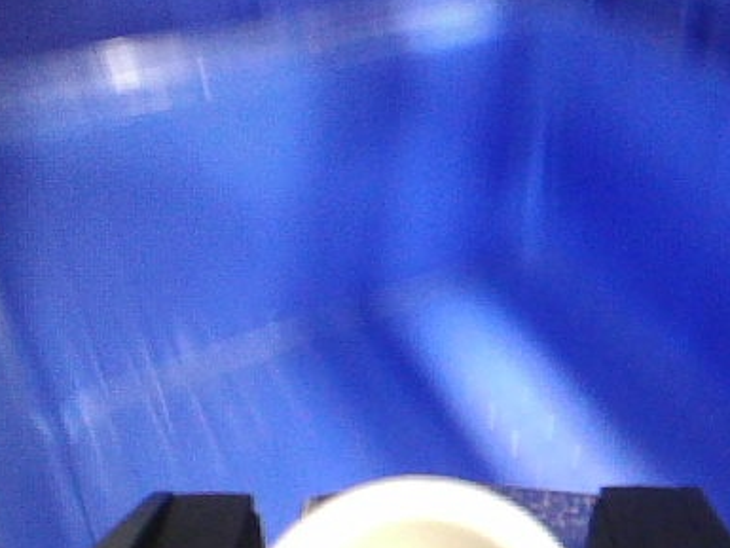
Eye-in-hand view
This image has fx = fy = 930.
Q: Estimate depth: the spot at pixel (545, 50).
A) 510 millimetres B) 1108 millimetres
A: A) 510 millimetres
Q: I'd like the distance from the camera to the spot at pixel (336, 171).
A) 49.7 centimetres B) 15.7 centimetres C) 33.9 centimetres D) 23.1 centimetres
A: A) 49.7 centimetres
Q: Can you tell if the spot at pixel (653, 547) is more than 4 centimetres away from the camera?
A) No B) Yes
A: B) Yes
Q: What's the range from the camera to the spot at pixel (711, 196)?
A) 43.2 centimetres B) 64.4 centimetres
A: A) 43.2 centimetres
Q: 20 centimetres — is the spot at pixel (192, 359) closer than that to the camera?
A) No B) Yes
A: A) No
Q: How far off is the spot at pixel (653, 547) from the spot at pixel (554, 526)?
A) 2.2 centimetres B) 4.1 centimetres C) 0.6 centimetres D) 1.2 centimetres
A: A) 2.2 centimetres
